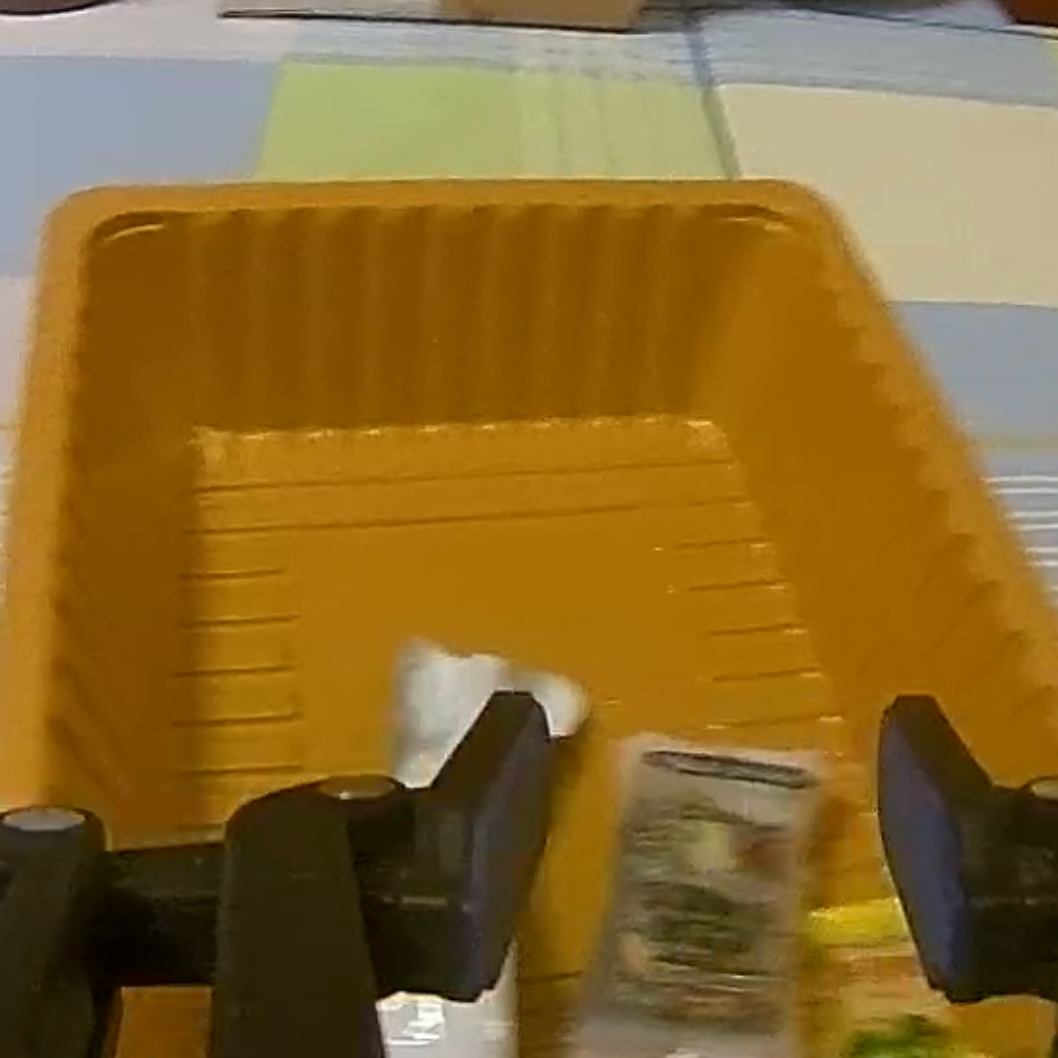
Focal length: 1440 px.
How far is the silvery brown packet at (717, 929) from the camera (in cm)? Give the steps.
True span ≈ 3.9 cm
Opposite edges: (603, 923), (804, 935)
Span in the image = √((804 - 603)² + (935 - 923)²) = 201 px
Depth = focal length · true span / span in the image = 1440 · 3.9 / 201 = 27.9 cm
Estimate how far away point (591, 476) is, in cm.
39.2
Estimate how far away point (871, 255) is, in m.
0.497
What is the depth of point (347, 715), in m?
0.317
